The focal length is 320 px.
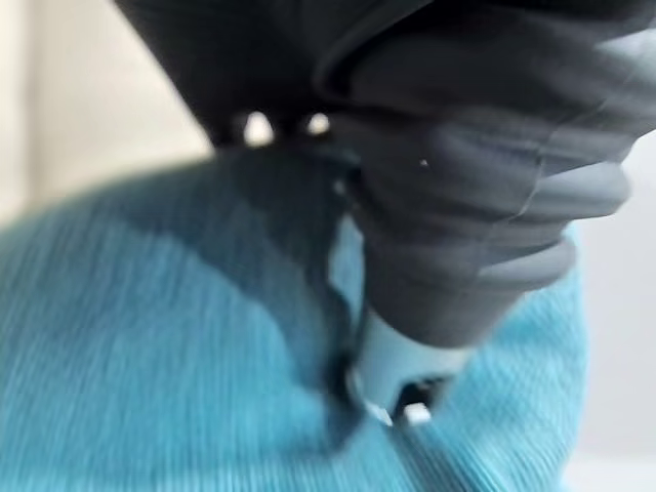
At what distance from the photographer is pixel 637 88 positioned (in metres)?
0.079

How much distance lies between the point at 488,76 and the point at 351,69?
3.2 centimetres

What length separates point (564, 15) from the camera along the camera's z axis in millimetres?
70

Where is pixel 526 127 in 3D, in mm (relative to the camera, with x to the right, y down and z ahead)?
(41, -29, 69)

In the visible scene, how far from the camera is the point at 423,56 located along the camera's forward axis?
0.217 ft

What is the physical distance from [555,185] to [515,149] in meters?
0.013

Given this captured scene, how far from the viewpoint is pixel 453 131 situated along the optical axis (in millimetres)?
68

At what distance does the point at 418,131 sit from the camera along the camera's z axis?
71 millimetres

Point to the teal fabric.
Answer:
[155, 360]

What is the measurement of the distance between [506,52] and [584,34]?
0.018m

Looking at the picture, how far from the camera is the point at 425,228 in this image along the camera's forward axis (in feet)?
0.259

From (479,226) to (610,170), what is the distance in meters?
0.031

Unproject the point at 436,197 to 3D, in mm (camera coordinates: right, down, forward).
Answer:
(23, -16, 75)

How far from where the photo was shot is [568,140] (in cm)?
6.9

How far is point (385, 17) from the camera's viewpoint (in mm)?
64
